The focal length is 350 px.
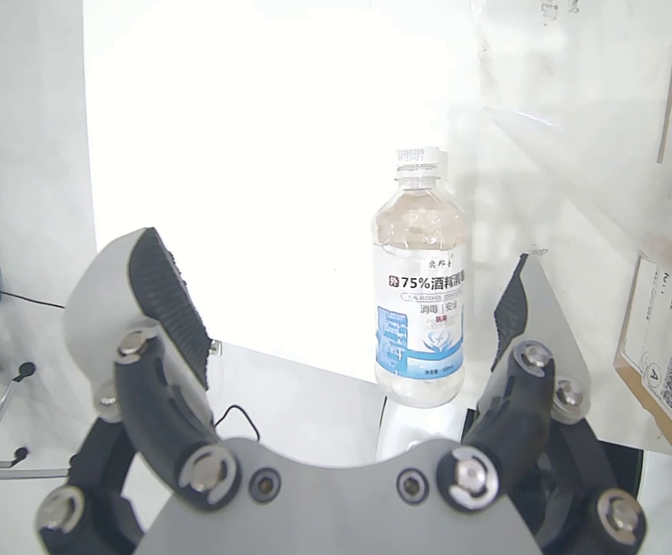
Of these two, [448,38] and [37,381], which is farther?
[37,381]

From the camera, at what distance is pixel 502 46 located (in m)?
0.213

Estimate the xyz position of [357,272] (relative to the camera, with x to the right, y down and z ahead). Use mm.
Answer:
(18, -4, 299)

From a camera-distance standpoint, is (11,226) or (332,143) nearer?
(332,143)

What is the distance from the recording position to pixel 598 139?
215mm

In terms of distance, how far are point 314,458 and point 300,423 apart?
0.462ft

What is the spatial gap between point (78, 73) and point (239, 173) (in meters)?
1.167

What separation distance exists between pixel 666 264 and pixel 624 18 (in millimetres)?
162

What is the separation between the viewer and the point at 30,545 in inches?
78.77

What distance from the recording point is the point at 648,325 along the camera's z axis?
0.217 metres

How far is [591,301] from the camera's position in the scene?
251 millimetres

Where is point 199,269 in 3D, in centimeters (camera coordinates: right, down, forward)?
(-13.6, -0.8, 34.8)

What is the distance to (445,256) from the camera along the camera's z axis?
0.218m

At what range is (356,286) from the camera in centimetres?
30.4

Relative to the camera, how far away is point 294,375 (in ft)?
3.743

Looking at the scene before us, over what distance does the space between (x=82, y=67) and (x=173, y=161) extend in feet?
3.585

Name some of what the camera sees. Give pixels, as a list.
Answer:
- clear bottle (418,304)

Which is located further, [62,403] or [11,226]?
[62,403]
